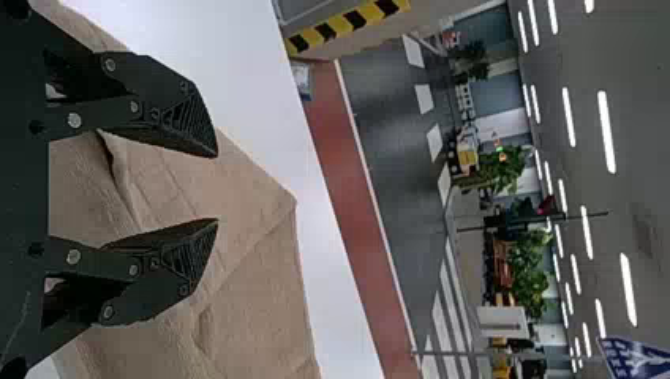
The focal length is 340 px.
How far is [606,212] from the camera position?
585.1 centimetres

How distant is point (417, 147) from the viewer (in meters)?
5.520

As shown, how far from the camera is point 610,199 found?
218.47 inches

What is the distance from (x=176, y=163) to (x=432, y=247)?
5.101 m

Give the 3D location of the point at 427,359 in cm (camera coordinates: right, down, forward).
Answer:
(103.0, 191.4, 379.8)

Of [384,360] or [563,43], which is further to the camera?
[563,43]

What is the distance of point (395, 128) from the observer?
4465 millimetres

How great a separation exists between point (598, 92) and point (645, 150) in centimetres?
163.0

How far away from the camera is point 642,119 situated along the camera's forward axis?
12.989 feet

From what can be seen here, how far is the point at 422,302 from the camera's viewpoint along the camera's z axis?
399.8 cm

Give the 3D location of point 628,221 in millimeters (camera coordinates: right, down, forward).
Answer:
(4332, 501, 5008)

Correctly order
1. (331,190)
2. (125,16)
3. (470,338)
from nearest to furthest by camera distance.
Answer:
(125,16) → (331,190) → (470,338)

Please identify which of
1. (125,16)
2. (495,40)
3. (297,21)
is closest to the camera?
(125,16)

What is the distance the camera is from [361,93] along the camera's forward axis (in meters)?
3.403

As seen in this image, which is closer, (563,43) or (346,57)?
(346,57)

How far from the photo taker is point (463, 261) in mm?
7242

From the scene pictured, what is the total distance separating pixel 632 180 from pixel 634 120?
2.894ft

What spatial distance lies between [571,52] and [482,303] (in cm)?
597.7

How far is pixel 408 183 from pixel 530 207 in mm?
2933

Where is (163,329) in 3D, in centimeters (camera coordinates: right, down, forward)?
(-12.0, 9.9, 23.8)

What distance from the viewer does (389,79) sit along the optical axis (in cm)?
466.5

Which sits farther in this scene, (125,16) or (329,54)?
(329,54)

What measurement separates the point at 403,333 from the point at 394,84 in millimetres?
3307
